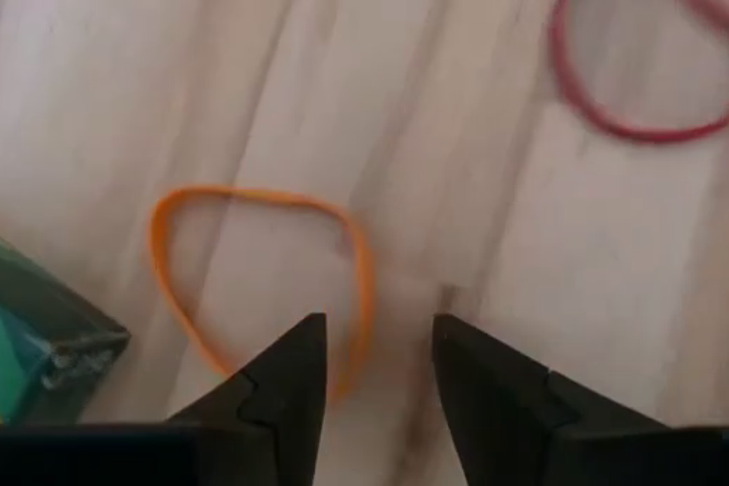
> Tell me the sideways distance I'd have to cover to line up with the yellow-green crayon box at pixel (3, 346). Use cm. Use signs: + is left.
+8
